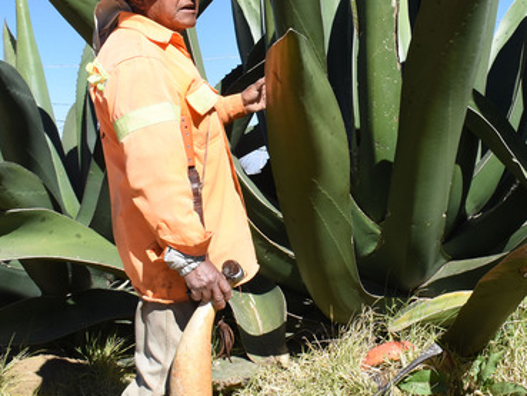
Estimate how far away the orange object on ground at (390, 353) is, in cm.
238.7
